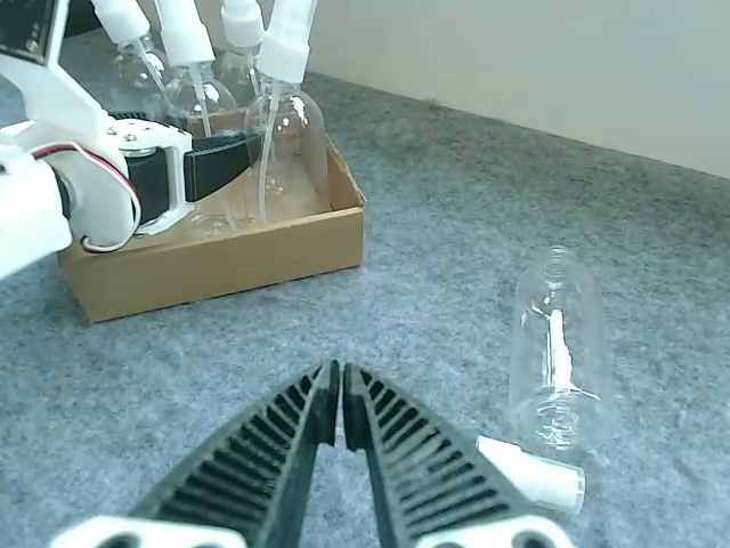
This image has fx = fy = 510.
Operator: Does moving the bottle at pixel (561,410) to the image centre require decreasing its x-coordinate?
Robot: Yes
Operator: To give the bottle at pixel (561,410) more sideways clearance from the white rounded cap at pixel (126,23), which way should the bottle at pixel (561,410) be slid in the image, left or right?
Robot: Right
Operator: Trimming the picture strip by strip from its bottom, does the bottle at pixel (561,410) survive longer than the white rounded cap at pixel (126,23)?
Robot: No
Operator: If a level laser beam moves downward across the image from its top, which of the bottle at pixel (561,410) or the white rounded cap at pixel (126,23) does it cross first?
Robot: The white rounded cap
